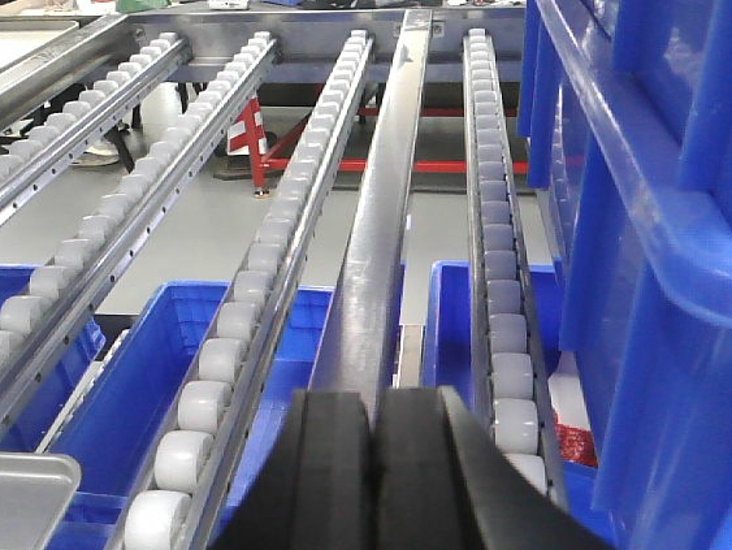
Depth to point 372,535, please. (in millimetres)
81 millimetres
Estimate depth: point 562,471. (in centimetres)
35.1 centimetres
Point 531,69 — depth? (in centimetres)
65.1 centimetres
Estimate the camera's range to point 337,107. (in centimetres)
68.8 centimetres
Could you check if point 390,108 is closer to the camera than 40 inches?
yes
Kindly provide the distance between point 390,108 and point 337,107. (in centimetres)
9.5 centimetres
